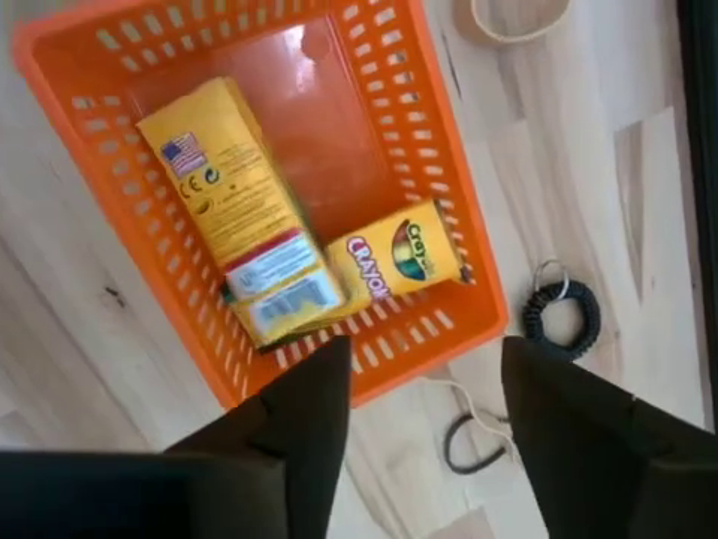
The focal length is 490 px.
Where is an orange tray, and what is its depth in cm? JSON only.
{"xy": [329, 62], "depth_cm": 20.0}
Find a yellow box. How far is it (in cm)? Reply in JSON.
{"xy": [204, 135], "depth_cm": 17.6}
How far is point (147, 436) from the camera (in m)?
0.226
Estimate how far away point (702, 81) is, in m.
0.251
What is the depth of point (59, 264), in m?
0.194
